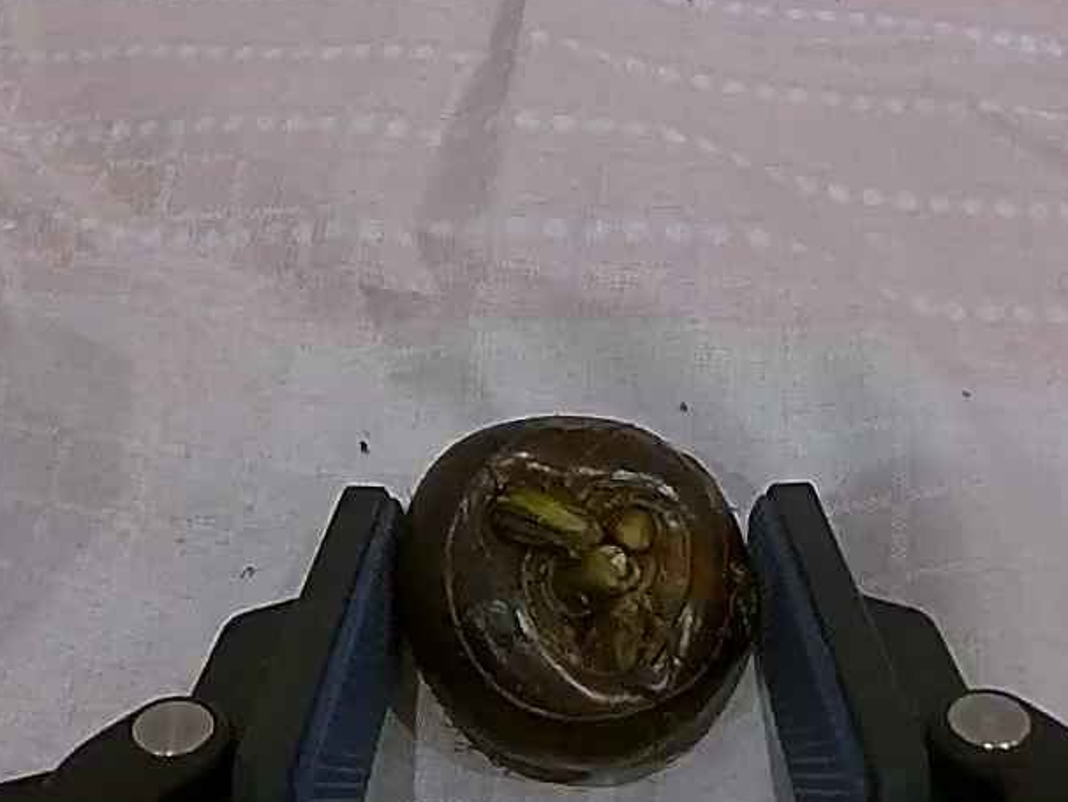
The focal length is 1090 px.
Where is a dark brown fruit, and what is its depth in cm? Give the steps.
Position in the image: (577, 603)
Opposite edges: (406, 636), (743, 552)
Size in pixels = sqrt((743 - 406)^2 + (636 - 552)^2) = 347 px
Physical size ≈ 3.3 cm
Distance from the camera = focal length * physical size / size in pixels = 1090 * 3.3 / 347 = 10.4 cm
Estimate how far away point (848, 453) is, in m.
0.13
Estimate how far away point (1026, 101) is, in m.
0.17
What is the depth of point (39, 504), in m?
0.13
